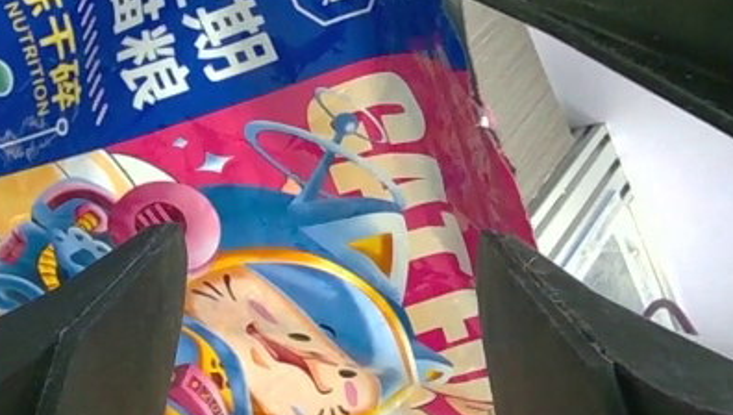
Query: how far away is the spot at 458,273 from the camera in this shot
A: 23 cm
B: 47 cm
C: 98 cm
D: 202 cm
Result: A
Query: Please identify which of the spot at 367,112 and the spot at 691,210 is nearest the camera.
A: the spot at 691,210
B: the spot at 367,112
Result: B
Query: From this vantage point, how far off is the spot at 165,314?
A: 13 cm
B: 6 cm
C: 28 cm
D: 58 cm
Result: A
Query: From this vantage point, how far off is the spot at 158,341?
A: 102 cm
B: 13 cm
C: 25 cm
D: 51 cm
Result: B
Query: From the camera, how far is the spot at 421,199?
A: 22 cm
B: 12 cm
C: 41 cm
D: 75 cm
Result: A
Query: What is the depth value of the spot at 461,345?
A: 9 cm
B: 14 cm
C: 23 cm
Result: C
Query: I want to know how far the spot at 165,314 is from the spot at 421,199.
A: 10 cm
B: 6 cm
C: 18 cm
D: 3 cm
Result: A
Query: If you stretched a string from the spot at 458,273 straight to the spot at 158,341, how long would it be?
A: 26 cm
B: 56 cm
C: 5 cm
D: 12 cm
Result: D
